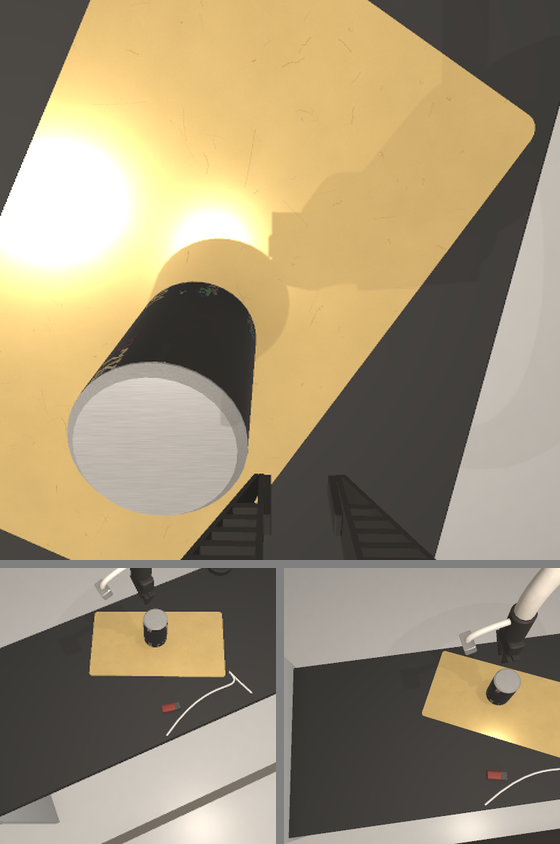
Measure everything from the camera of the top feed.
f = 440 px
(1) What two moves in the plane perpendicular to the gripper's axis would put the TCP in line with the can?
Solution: Left 4.8 centimeters, then up 1.5 centimeters
